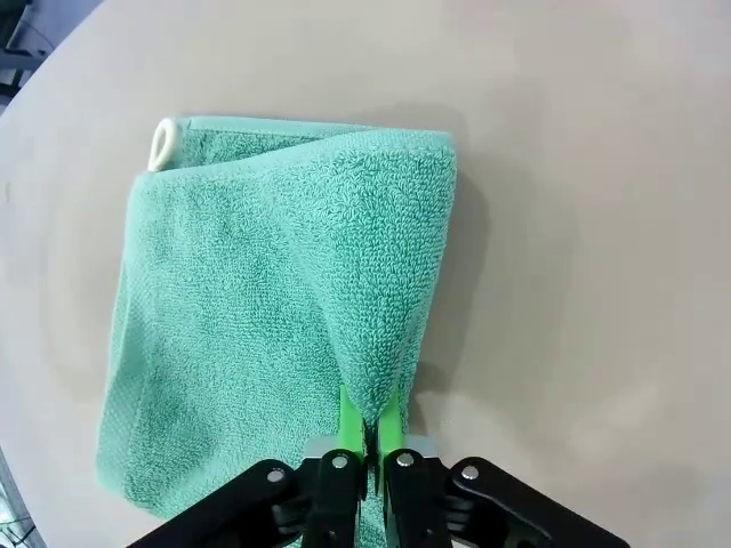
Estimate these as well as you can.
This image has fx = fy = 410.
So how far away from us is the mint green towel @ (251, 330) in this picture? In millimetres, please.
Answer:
155
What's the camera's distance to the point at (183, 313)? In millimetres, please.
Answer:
162
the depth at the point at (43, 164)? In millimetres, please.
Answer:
254
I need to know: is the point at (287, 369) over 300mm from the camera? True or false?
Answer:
false
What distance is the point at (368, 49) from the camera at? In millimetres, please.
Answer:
153
